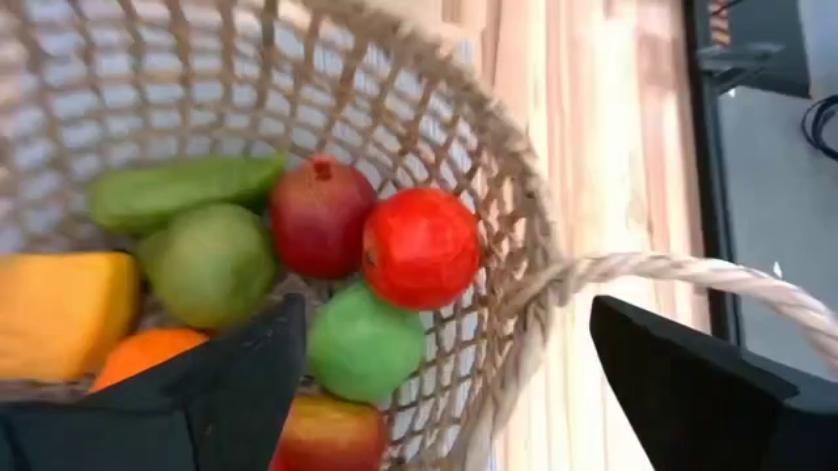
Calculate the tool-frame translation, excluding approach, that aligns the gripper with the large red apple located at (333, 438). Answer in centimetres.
5.8 centimetres to the left, 13.1 centimetres down.
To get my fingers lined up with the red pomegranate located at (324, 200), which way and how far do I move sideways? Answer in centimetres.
6.9 centimetres to the left.
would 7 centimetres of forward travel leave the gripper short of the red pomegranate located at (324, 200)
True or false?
True.
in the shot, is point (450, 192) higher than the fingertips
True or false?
True.
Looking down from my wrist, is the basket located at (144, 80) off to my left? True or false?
True.
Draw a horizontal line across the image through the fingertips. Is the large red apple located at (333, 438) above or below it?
Below.
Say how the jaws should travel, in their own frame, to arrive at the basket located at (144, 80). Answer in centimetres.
17.5 centimetres to the left, 5.6 centimetres up, 17.3 centimetres forward.
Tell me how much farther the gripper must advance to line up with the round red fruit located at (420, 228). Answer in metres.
0.135 metres.
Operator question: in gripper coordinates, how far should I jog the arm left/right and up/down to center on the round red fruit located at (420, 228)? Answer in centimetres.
0.9 centimetres to the left, 2.4 centimetres down.
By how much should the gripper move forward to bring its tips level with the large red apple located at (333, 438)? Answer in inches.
3.3 inches.
